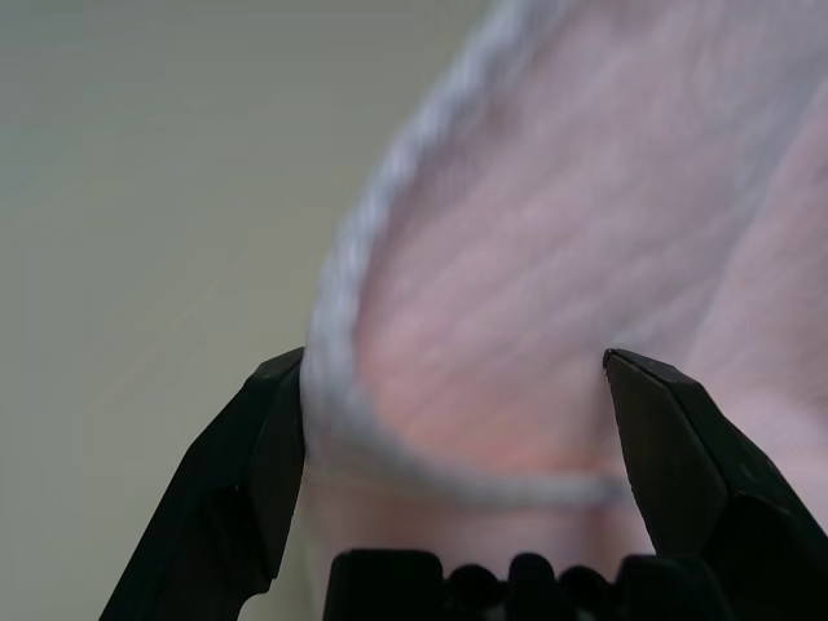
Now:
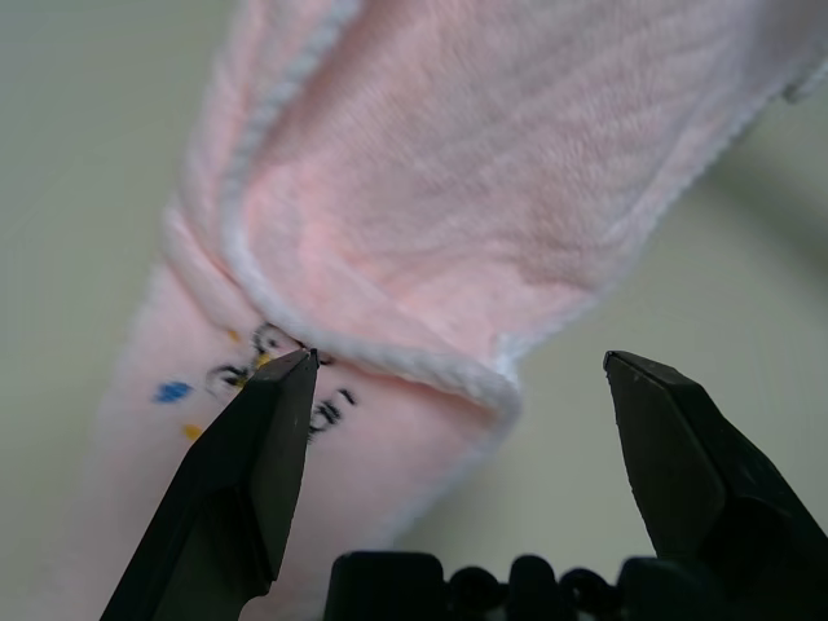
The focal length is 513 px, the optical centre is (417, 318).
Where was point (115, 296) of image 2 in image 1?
hidden
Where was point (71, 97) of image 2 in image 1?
[164, 324]
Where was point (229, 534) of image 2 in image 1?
on the gripper
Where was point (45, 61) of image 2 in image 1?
[148, 289]
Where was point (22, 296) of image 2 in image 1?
[94, 575]
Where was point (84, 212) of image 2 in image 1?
[161, 460]
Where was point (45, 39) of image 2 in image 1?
[151, 266]
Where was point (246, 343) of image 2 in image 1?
out of view
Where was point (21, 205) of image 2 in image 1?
[107, 458]
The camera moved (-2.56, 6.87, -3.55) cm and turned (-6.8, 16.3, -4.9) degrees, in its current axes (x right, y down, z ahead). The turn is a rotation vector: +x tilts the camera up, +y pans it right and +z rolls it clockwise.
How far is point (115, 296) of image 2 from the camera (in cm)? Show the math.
In image 1: hidden, so can't triangulate
Estimated depth ≈ 19.6 cm
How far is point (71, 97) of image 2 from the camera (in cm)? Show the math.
In image 1: (164, 324)
Lens distortion: small
Without the rotation = (164, 324) rotated by (6.8, -16.3, 4.9) degrees = (-54, 223)
Disparity in y = 223 - 97 = 126 px
Pixels from centre = 223 - 318 = -95 px
Depth = (focal length * move down - pixels from centre * move ahead) / disparity = (513 * 6.87 - (-95) * (-3.55)) / 126 = (3524.31 - 337.25) / 126 = 3187.06 / 126 = 25.3 cm
